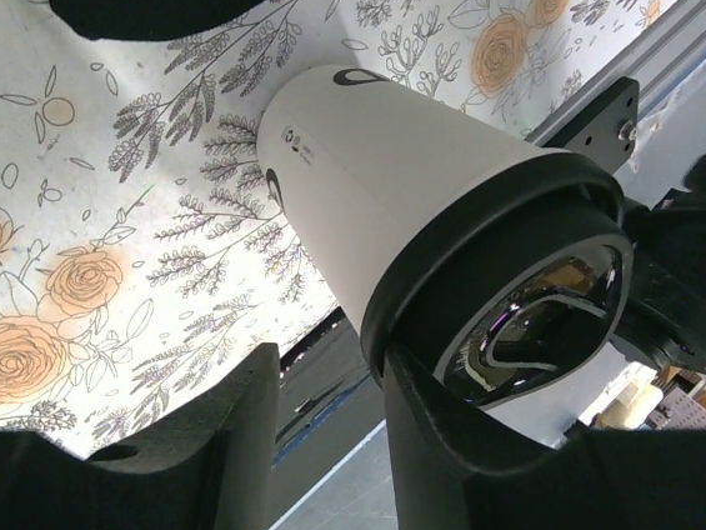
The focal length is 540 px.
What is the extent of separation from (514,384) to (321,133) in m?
0.098

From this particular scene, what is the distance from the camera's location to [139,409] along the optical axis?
25.0 cm

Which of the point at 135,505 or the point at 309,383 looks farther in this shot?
the point at 309,383

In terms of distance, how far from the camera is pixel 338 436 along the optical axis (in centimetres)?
36.3

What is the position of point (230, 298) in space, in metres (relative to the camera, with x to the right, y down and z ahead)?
(-0.057, 0.016, 0.250)

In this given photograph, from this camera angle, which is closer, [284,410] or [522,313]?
[522,313]

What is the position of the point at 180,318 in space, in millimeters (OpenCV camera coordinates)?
(-77, 24, 238)

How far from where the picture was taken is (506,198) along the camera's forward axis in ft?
0.405

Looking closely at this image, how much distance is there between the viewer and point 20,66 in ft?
0.513

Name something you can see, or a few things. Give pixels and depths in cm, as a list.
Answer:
- cup (396, 186): 14.1 cm

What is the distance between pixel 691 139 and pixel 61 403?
50.8cm

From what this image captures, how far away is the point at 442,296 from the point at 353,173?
50 millimetres

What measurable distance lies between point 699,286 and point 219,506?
13.8cm

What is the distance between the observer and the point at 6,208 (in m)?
0.173

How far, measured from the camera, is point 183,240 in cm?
21.9

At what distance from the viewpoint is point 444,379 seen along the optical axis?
0.128m

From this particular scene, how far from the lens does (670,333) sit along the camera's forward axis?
25.7cm

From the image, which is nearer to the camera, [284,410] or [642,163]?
[284,410]
